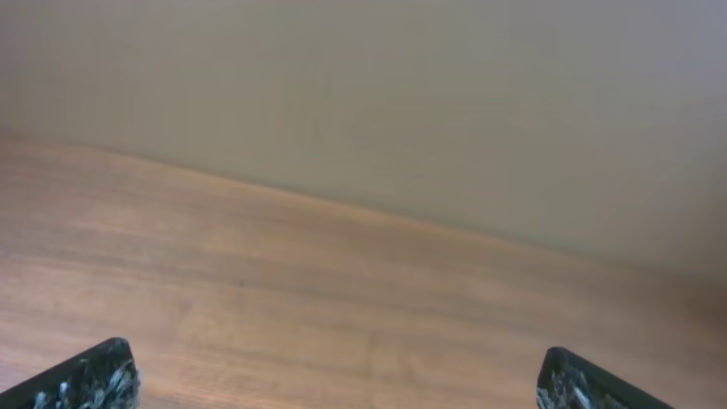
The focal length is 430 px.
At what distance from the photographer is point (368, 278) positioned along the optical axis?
1.575ft

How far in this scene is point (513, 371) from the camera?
40.3cm

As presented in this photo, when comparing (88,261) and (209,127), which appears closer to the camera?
(88,261)

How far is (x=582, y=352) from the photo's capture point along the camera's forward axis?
0.46 meters

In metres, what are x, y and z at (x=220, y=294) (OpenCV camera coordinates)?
(-0.134, 0.084, 0.387)

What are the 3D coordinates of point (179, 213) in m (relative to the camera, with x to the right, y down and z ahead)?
(-0.220, 0.011, 0.496)

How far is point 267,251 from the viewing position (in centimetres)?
47.4

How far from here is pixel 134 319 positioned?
1.086 feet

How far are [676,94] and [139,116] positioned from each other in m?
0.76

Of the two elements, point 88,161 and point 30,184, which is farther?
point 88,161

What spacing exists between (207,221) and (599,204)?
0.59 m

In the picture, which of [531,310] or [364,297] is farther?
[531,310]

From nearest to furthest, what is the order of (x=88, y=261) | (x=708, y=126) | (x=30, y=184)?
(x=88, y=261), (x=30, y=184), (x=708, y=126)

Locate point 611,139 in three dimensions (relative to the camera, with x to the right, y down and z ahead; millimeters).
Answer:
(363, -96, 638)

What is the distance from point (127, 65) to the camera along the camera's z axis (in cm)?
55.5

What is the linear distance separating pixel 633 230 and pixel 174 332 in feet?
2.32

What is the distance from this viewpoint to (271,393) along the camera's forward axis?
0.30 meters

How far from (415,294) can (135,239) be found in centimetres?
30.4

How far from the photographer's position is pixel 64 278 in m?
0.35

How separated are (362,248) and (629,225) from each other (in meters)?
0.47

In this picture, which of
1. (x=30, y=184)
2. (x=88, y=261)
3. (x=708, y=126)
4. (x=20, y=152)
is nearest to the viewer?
(x=88, y=261)

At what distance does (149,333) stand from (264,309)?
0.329 feet

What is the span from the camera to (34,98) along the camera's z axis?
1.851 ft
